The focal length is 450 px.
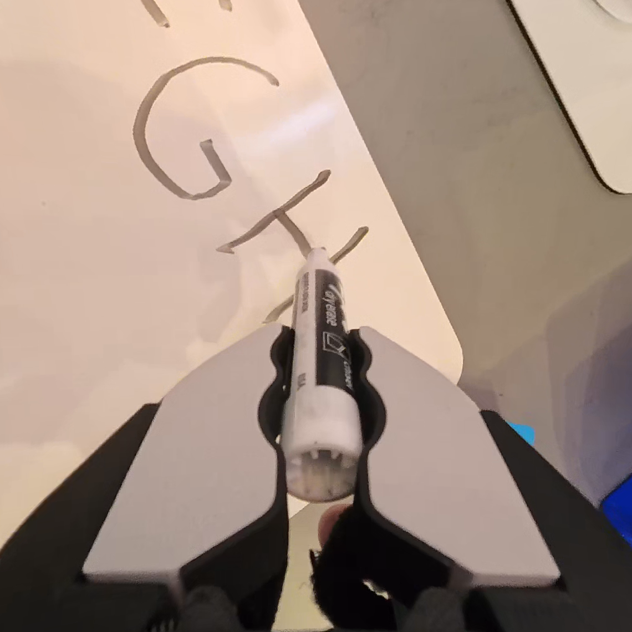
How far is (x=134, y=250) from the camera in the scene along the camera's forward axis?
6.86 inches

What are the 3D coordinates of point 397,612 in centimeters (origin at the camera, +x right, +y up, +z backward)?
(3.0, -11.2, -15.5)

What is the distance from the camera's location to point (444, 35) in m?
0.222

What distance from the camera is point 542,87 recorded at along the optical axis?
0.797 feet

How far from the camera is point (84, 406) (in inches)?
6.59

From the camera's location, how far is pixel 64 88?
0.547 ft

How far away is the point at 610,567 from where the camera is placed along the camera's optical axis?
0.060m

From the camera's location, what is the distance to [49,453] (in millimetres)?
163

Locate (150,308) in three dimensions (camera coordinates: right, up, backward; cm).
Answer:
(-6.4, 0.1, -17.6)

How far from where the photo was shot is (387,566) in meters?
0.068

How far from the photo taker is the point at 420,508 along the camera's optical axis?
0.229ft
